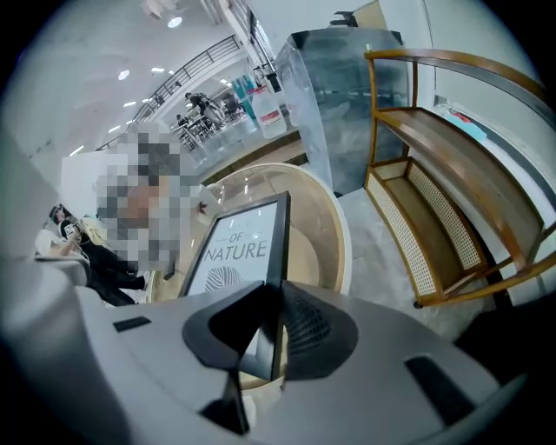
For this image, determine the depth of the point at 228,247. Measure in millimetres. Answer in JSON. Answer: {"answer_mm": 151}
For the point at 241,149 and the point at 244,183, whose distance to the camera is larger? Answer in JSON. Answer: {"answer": "point at 241,149"}
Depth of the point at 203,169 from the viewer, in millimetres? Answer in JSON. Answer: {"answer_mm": 1661}
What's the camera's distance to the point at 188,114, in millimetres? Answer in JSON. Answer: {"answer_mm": 3970}
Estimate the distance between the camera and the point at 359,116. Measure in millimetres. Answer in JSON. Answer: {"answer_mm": 421}
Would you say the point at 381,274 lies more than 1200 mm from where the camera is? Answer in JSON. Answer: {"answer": false}
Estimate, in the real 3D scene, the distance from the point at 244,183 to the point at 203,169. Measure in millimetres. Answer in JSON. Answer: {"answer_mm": 1602}
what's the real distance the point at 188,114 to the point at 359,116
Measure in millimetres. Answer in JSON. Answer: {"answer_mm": 6746}
